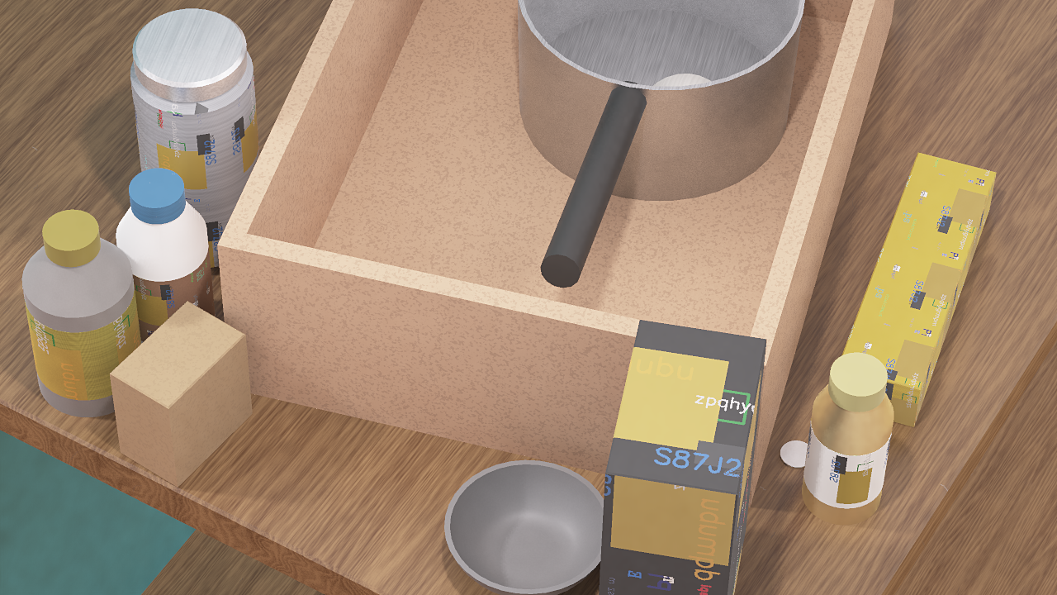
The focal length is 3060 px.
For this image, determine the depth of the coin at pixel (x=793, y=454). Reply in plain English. About 1.69 m from the camera.
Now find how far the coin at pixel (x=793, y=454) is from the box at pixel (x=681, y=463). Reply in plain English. Just about 0.22 m.
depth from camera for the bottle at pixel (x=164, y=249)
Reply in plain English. Roughly 1.67 m.
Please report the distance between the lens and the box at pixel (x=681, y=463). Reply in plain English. The camera is 1.48 m from the box at pixel (x=681, y=463).
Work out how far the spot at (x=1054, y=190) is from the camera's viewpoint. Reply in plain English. Estimated at 1.83 m.
